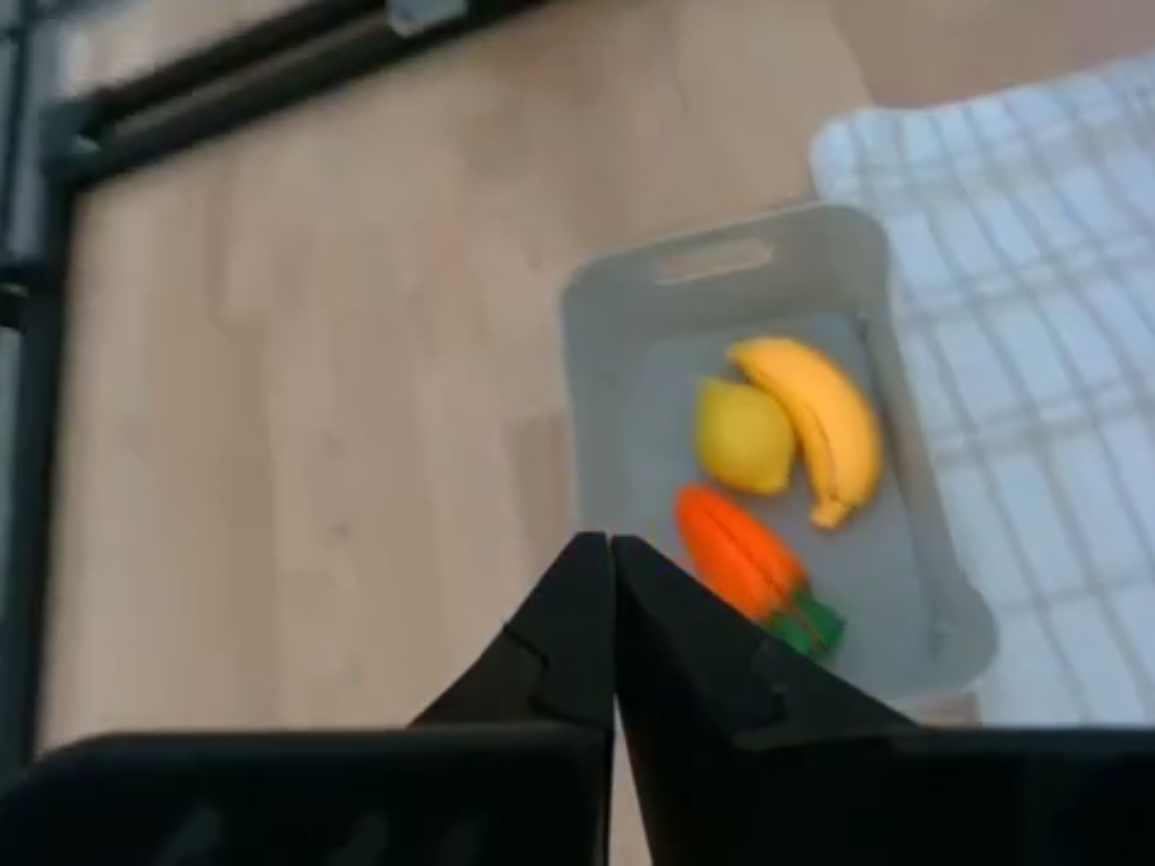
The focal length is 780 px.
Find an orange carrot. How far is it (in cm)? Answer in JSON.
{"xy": [737, 554], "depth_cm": 32.0}
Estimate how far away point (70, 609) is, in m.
0.451
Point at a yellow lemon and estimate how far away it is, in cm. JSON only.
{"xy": [742, 434], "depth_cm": 32.8}
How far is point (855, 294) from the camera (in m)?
0.346
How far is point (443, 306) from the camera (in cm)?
44.2
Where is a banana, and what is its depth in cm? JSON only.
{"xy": [819, 422], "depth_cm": 32.2}
